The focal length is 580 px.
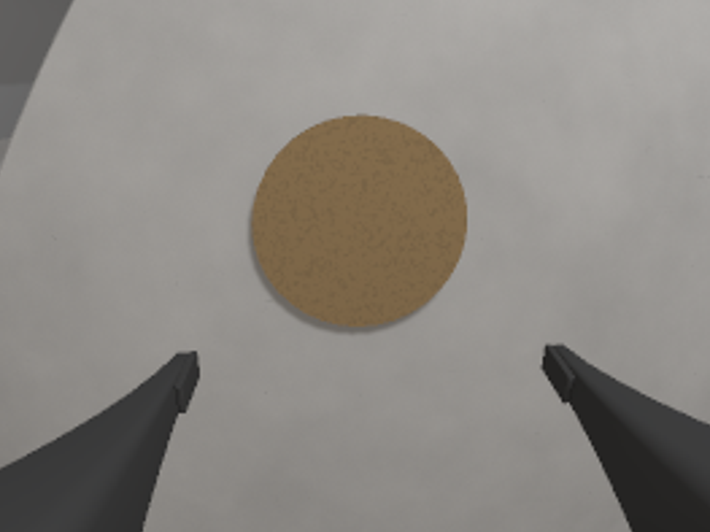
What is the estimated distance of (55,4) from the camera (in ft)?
2.680

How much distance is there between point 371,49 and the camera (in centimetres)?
23.5

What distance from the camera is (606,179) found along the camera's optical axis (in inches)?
10.27

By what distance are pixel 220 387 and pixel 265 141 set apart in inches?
4.79

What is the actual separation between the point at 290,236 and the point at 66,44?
0.442 feet

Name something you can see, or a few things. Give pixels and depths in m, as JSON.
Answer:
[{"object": "coaster", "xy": [360, 220], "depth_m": 0.253}]

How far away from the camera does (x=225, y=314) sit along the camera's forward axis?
26.5 centimetres

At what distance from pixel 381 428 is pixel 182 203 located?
5.90 inches

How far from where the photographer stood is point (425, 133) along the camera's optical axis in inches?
9.75

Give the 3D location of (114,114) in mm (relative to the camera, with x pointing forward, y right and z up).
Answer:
(233, -106, 66)

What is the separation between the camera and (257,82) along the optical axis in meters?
0.235

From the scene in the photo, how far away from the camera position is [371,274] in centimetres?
26.1

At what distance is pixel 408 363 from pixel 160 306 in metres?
0.123

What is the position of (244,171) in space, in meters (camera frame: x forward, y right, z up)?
(0.246, -0.048, 0.041)

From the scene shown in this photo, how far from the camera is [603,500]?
32.4cm
